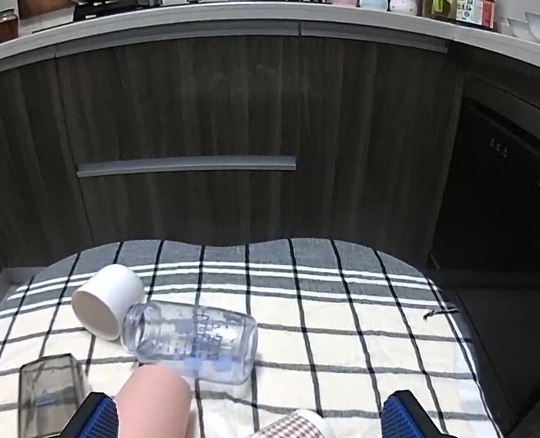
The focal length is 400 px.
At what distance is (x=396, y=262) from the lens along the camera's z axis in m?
0.537

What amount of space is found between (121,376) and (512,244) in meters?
0.716

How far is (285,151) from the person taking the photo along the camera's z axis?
1002mm

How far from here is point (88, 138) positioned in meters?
0.963

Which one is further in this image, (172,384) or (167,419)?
(172,384)

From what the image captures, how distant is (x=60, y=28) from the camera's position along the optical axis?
79.0 centimetres

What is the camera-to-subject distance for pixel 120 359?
1.246 feet

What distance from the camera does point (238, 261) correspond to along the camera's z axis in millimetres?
532

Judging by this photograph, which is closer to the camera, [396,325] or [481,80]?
[396,325]

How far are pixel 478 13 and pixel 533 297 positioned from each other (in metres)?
0.698

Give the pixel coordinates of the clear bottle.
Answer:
(192, 341)

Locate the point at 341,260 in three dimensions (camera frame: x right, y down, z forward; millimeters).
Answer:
(98, 56, 538)

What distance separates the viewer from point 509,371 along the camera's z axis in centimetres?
64.2

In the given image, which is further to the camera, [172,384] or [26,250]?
[26,250]

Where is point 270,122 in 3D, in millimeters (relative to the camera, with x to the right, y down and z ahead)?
(3, -239, 963)

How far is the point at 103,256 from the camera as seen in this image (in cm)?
54.2

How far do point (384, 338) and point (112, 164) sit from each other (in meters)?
0.854

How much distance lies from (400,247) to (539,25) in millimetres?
748
